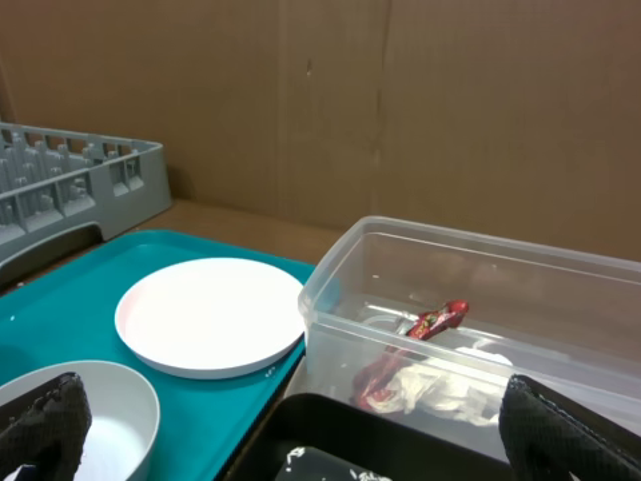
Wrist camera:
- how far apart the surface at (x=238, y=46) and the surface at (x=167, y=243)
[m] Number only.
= 0.294
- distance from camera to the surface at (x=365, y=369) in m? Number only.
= 0.275
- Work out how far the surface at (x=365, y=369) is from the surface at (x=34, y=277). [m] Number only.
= 0.416
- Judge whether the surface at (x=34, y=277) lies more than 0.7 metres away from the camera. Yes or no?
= No
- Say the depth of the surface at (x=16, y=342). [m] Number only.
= 0.373
